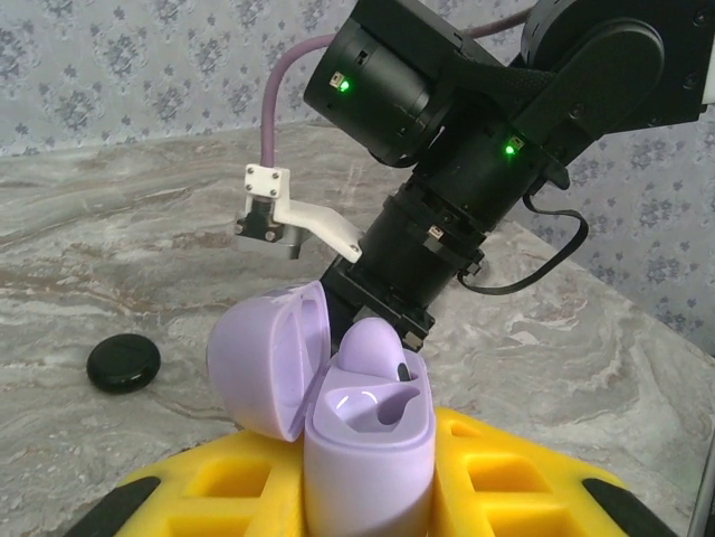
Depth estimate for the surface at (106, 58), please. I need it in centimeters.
51.6cm
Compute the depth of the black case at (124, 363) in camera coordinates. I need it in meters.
0.318m
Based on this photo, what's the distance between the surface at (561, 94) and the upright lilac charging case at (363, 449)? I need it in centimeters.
17.5cm
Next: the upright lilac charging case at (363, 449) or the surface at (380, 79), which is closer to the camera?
the upright lilac charging case at (363, 449)
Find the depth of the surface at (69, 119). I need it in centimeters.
52.7cm
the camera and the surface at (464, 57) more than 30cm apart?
no
